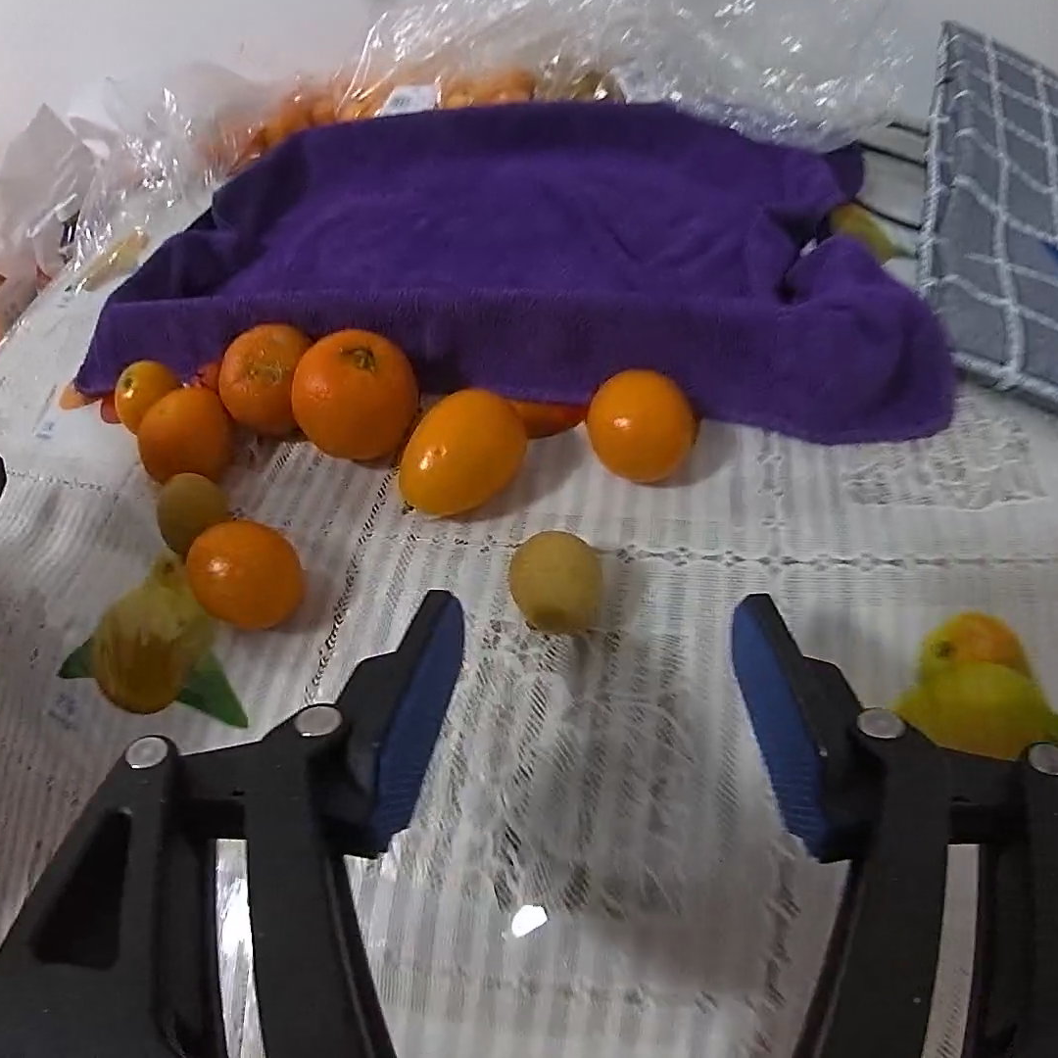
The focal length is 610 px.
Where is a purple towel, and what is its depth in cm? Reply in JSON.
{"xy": [543, 251], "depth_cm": 26.3}
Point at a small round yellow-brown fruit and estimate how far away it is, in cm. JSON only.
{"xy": [553, 573], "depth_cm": 14.9}
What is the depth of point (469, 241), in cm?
27.4
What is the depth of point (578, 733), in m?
0.134
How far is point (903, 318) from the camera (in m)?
0.175
